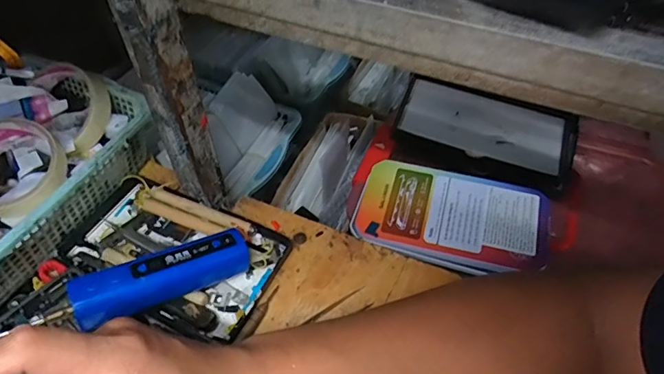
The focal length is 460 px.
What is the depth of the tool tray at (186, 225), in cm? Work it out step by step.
Edge pixels: (90, 226), (256, 303)
Actual span ≈ 16.1 cm
Span in the image = √((256 - 90)² + (303 - 226)²) = 183 px
Distance from the camera = focal length · actual span / span in the image = 460 · 16.1 / 183 = 40.5 cm
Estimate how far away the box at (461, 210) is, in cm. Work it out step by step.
Edge pixels: (355, 205), (548, 244)
Actual span ≈ 19.2 cm
Span in the image = √((548 - 355)² + (244 - 205)²) = 197 px
Distance from the camera = focal length · actual span / span in the image = 460 · 19.2 / 197 = 44.8 cm
